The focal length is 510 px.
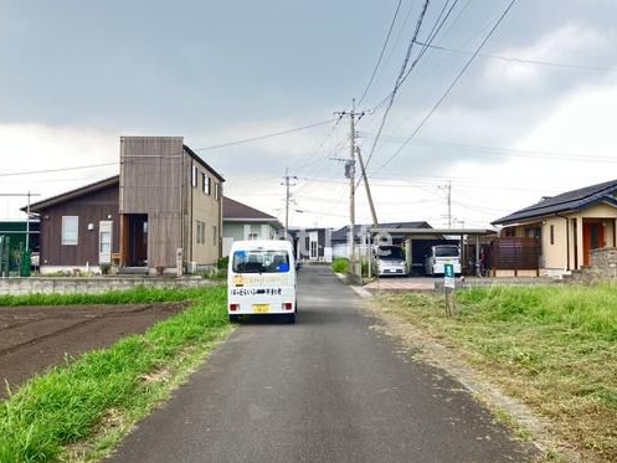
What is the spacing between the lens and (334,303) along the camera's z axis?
15.9m

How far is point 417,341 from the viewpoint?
889cm

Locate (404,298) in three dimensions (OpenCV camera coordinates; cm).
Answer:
(303, 213, 1613)

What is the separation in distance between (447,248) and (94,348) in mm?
21290

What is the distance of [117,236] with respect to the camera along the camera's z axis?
2478 cm

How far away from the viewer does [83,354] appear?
7758 mm

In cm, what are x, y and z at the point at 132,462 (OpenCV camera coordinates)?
(-128, 168, 373)

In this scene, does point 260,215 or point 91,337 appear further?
point 260,215

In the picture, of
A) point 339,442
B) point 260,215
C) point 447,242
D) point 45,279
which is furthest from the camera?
point 260,215

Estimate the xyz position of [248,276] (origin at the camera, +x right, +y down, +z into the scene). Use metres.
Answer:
(-1.28, 0.97, 11.05)

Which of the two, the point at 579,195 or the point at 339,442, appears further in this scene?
the point at 579,195

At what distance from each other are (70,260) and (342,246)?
4130 cm

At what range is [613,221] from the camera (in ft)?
74.8

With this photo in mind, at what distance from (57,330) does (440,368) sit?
7.96 m

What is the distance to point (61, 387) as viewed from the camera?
5.13 m

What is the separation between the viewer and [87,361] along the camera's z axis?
21.9 feet

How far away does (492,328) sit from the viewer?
9.63 meters

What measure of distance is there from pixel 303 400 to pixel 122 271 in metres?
20.0

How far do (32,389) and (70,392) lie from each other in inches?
19.1

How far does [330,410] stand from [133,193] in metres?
20.5

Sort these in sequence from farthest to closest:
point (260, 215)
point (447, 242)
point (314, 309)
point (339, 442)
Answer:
point (260, 215) → point (447, 242) → point (314, 309) → point (339, 442)

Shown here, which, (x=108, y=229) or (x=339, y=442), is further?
(x=108, y=229)

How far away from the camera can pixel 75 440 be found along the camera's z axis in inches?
166
